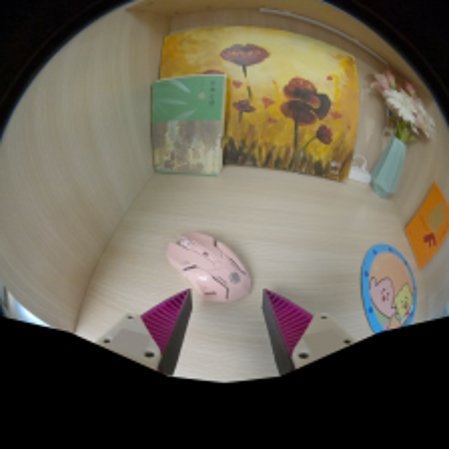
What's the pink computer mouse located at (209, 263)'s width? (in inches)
2.5 in
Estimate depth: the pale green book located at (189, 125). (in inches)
12.9 in
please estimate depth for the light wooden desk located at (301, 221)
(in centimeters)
29.6 cm
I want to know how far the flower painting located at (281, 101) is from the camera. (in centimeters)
30.0 cm
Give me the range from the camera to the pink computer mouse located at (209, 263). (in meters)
0.198 m
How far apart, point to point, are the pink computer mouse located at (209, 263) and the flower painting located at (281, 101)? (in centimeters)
36.1 cm
